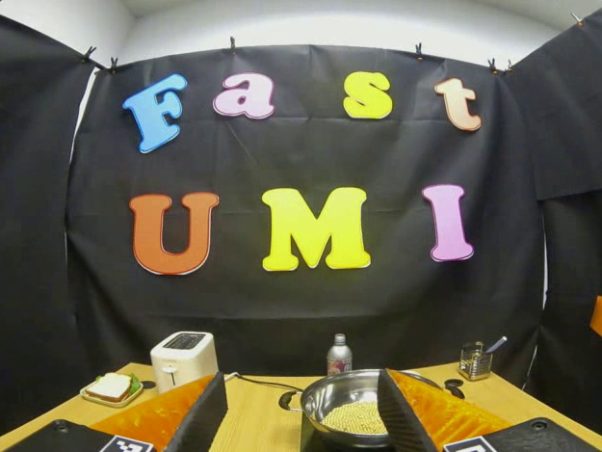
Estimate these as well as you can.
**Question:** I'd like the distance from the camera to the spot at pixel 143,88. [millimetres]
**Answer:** 960 millimetres

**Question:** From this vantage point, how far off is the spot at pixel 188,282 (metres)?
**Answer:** 0.900 metres

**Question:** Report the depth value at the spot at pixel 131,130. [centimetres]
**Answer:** 94.1 centimetres

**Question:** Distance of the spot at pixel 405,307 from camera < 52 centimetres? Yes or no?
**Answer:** No

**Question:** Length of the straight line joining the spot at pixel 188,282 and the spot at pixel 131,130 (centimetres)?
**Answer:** 64.6 centimetres

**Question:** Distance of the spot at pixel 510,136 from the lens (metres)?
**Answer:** 0.982 metres

